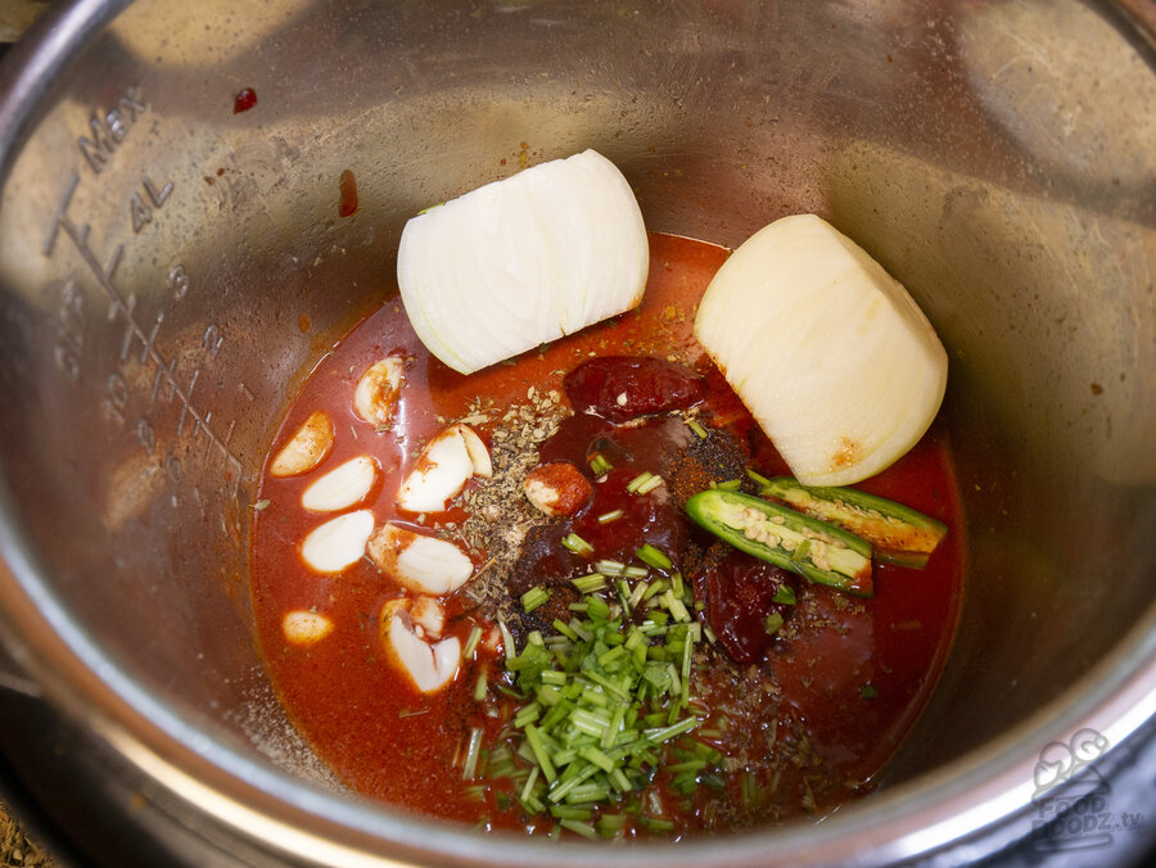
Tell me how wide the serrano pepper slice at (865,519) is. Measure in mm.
13 millimetres

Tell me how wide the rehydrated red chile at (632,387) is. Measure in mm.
19 millimetres

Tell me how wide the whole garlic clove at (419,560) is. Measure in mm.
16 millimetres

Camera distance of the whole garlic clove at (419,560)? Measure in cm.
32.3 centimetres

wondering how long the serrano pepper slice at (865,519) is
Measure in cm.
5.5 centimetres

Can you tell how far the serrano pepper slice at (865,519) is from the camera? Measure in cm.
33.0 centimetres

